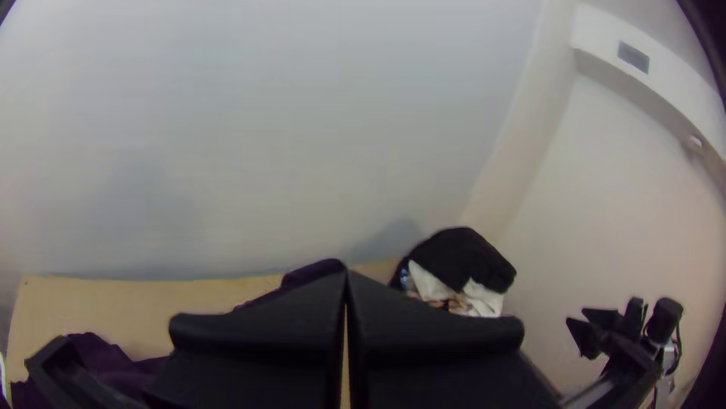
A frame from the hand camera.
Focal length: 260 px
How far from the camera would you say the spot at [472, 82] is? The depth of the spot at [472, 82] is 63.7 cm.
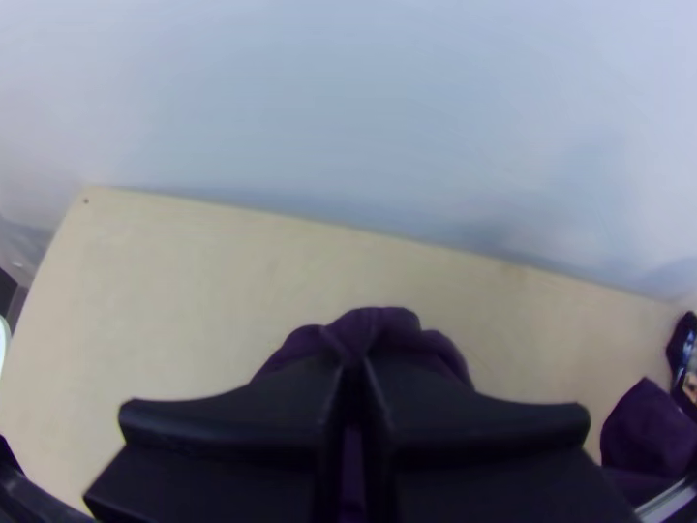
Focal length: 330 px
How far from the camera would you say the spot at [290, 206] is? The depth of the spot at [290, 206] is 39.5 cm.
